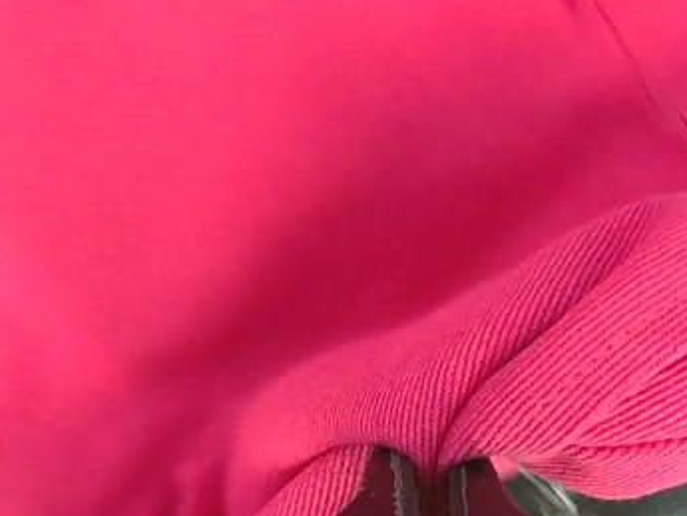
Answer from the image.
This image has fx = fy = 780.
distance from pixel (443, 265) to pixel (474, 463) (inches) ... 6
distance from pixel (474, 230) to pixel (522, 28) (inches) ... 3
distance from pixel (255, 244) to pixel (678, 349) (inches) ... 6
